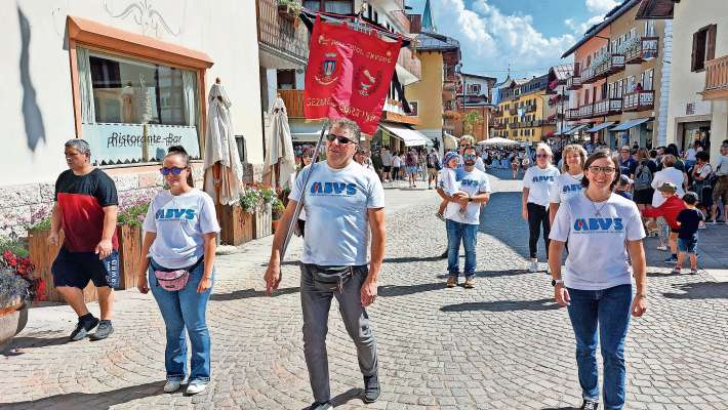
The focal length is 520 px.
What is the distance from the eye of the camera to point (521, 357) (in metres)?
4.43

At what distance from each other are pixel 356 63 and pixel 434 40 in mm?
41571

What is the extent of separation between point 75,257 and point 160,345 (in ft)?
3.71

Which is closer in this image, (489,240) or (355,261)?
(355,261)

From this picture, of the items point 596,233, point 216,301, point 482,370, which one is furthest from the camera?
point 216,301

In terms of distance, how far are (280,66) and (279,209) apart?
6778 mm

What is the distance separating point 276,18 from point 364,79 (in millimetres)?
9605

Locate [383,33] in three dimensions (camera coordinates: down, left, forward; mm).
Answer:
(-1731, -202, 5273)

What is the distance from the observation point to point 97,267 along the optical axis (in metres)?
4.84

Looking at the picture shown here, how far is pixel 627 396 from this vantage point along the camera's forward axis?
376 centimetres

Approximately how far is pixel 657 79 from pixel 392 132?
1484 centimetres

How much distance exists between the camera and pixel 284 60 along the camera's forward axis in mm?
14984

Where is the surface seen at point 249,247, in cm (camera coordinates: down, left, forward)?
(77, 206, 943)

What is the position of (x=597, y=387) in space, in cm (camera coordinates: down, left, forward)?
(121, -154, 346)

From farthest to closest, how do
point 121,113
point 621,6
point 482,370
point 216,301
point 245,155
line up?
point 621,6
point 245,155
point 121,113
point 216,301
point 482,370

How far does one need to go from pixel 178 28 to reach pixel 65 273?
20.5 feet

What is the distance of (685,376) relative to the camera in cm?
404

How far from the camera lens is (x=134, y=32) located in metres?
8.50

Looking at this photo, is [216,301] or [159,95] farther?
[159,95]

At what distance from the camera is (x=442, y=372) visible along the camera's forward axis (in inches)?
164

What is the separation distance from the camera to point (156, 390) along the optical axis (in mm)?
3904

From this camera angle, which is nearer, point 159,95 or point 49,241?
point 49,241

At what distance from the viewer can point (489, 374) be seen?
411 centimetres
